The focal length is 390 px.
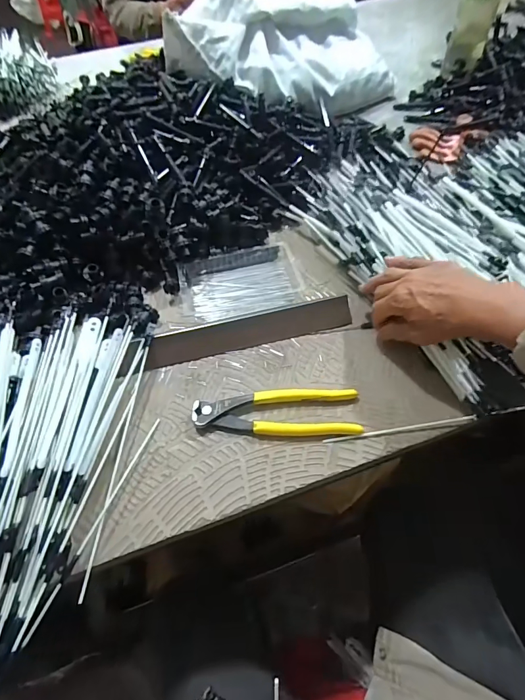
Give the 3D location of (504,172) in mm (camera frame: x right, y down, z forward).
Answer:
(311, -228, 505)

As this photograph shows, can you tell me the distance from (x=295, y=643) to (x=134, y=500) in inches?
34.94

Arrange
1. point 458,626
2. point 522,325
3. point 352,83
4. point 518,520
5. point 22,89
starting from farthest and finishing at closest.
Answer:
point 518,520 → point 22,89 → point 352,83 → point 458,626 → point 522,325

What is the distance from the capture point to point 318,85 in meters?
0.730

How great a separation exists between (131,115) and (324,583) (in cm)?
111.4

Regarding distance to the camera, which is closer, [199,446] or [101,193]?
[199,446]

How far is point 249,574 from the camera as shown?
0.954 m

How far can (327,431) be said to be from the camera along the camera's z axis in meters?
0.395

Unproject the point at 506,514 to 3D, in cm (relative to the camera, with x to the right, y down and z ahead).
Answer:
(64.3, 43.2, 103.5)

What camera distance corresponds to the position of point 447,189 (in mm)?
505

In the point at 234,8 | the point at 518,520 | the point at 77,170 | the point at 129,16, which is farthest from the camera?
the point at 129,16

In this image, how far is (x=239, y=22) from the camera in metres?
0.667

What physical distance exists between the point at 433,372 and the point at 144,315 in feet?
1.120

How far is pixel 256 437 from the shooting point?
0.398 m

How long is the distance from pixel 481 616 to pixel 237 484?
1.191 feet

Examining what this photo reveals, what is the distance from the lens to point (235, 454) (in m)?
0.390

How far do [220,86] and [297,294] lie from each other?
14.84 inches

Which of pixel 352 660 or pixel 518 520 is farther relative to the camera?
pixel 518 520

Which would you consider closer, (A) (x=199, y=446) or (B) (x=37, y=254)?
(A) (x=199, y=446)

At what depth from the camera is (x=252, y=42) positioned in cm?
69.3

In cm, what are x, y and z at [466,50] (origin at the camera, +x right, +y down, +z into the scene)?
(42.9, -62.9, 82.6)

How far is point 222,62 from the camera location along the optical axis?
2.186 feet

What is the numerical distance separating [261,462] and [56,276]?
1.125ft
